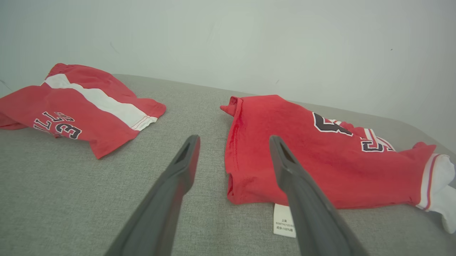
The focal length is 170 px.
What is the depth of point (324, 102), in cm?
70.8
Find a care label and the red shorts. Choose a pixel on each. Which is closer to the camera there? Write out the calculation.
Care label: pixel (284, 220), depth: about 19.2 cm
Red shorts: pixel (82, 110), depth: about 23.2 cm
Compare the depths: 19.2 < 23.2
Closer to the camera: care label
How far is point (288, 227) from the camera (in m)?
0.19
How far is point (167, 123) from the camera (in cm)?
28.1
